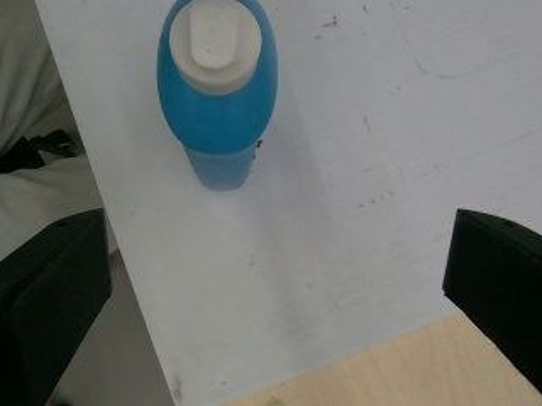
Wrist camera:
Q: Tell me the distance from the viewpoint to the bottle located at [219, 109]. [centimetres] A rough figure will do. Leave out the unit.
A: 15
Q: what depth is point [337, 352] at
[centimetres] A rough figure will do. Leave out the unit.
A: 32
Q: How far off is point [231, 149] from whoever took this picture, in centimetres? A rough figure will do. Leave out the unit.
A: 16
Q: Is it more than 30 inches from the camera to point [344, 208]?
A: no
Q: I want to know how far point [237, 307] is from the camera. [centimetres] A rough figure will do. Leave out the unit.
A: 31
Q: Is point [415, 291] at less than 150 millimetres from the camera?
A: no
